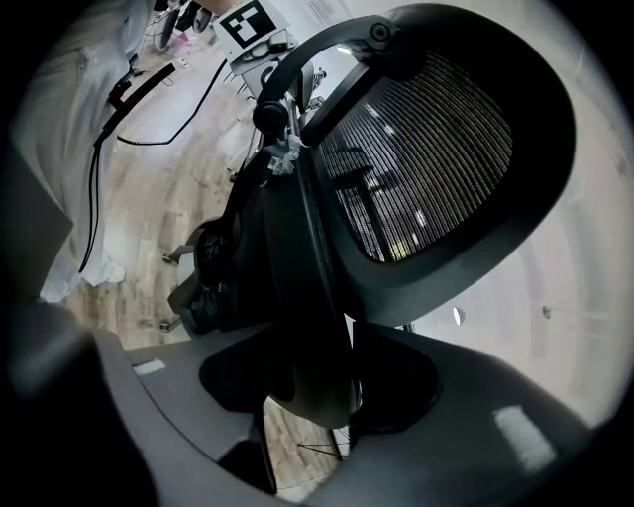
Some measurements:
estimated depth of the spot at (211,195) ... 105 cm
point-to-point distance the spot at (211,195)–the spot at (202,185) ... 11 cm
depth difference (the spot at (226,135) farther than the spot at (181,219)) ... 55 cm
